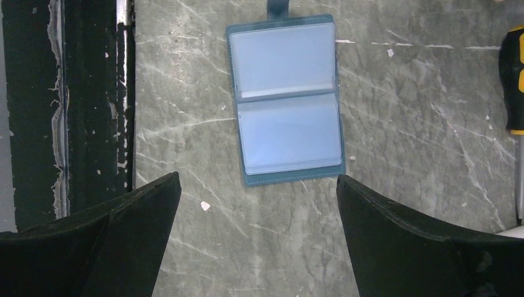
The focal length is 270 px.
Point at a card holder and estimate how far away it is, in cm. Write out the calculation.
Position in the image: (282, 58)
Edge pixels: (234, 96), (337, 84)
Size in the image = √((337 - 234)² + (96 - 84)²) = 104 px
True size ≈ 10.2 cm
Distance = focal length · true size / size in the image = 270 · 10.2 / 104 = 26.5 cm
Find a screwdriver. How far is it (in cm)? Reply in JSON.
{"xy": [511, 100], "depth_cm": 26.0}
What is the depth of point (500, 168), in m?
0.28
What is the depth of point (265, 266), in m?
0.29
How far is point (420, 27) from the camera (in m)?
0.27
